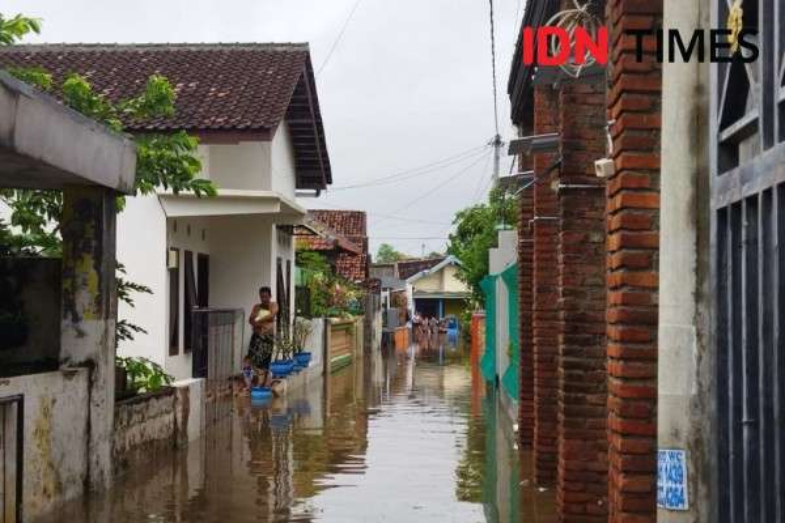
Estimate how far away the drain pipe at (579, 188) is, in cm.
812.5
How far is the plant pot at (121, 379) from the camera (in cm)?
1024.2
